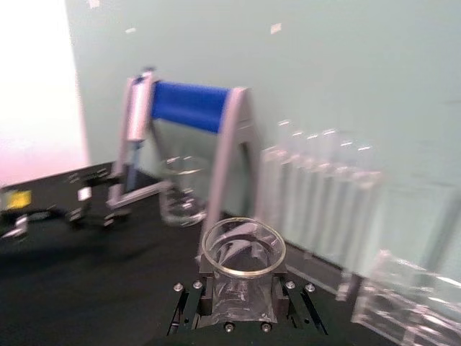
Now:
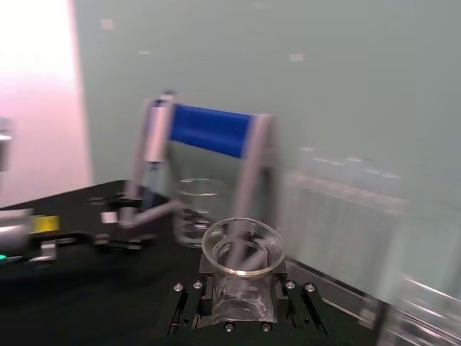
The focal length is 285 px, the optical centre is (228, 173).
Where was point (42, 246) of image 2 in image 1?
[17, 223]
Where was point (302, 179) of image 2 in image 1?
[279, 154]
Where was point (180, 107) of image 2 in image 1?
[160, 83]
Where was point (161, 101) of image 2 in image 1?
[142, 78]
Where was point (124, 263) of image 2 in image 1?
[107, 239]
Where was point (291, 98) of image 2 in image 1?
[271, 72]
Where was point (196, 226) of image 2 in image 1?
[182, 206]
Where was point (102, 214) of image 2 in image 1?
[79, 191]
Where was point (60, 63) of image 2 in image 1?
[50, 44]
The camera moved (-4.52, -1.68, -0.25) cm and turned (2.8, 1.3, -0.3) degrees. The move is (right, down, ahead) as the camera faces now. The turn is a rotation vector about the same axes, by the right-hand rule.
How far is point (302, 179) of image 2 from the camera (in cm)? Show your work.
Match in image 1: (279, 154)
Lens distortion: small
With the camera's turn undone = (279, 154) rotated by (-2.8, -1.3, 0.3) degrees = (272, 168)
Parallax in x = 272 - 302 = -30 px
Pixels from centre = 272 - 228 = 44 px
Depth = (focal length · move right - pixels from centre · move ahead) / parallax = (285 · (-4.52) - 44 · (-0.25)) / (-30) = (-1288.2 - (-11)) / (-30) = -1277.2 / (-30) = 42.6 cm
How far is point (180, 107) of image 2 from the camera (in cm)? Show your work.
Match in image 1: (160, 83)
Lens distortion: small
With the camera's turn undone = (160, 83) rotated by (-2.8, -1.3, 0.3) degrees = (155, 97)
Parallax in x = 155 - 180 = -25 px
Pixels from centre = 155 - 228 = -73 px
Depth = (focal length · move right - pixels from centre · move ahead) / parallax = (285 · (-4.52) - (-73) · (-0.25)) / (-25) = (-1288.2 - 18.25) / (-25) = -1306.45 / (-25) = 52.3 cm
